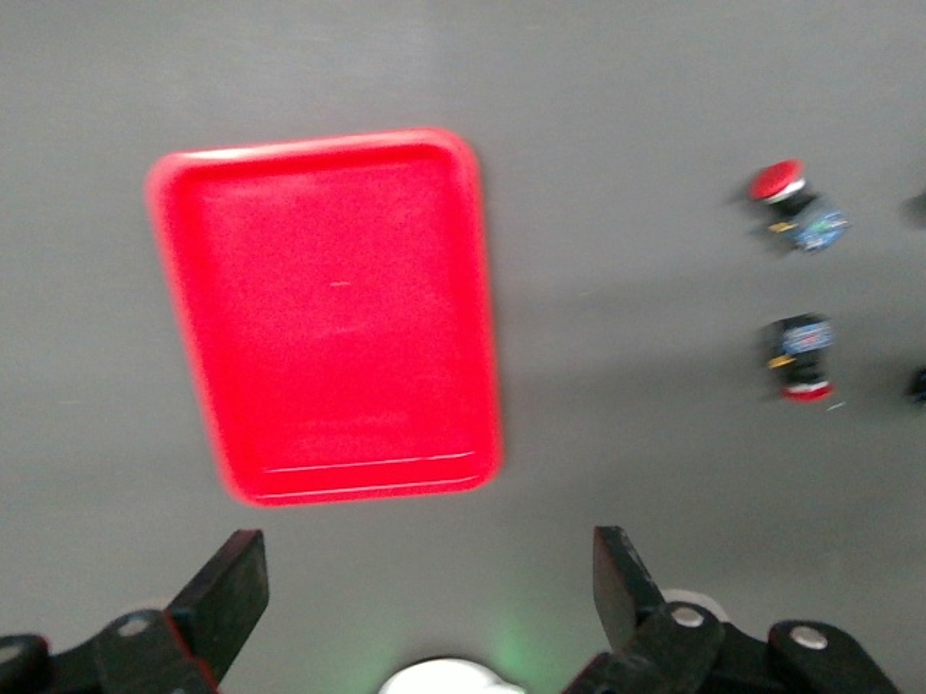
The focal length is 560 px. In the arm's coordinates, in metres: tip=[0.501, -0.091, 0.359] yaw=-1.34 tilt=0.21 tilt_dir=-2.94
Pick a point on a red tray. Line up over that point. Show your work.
Red tray: at (326, 259)
Going straight down, the gripper lands at: (457, 305)
Gap right in the image ≈ -0.116 m
Gap up in the image ≈ 0.045 m
Image right, in the arm's axes = (cos(yaw), sin(yaw)) = (cos(-1.34), sin(-1.34)) = (0.229, -0.973)
Image up, in the arm's axes = (-sin(yaw), cos(yaw)) = (0.973, 0.229)
Move = gap right × image right + gap up × image up = -0.116 × (0.229, -0.973) + 0.045 × (0.973, 0.229) = (0.017, 0.123) m
Goal = tip + move = (0.501, -0.091) + (0.017, 0.123) = (0.518, 0.032) m
Distance to move = √(0.017² + 0.123²) = 0.124 m
Already lined up (within 0.02 m)? 0.124 ≥ 0.02, so no
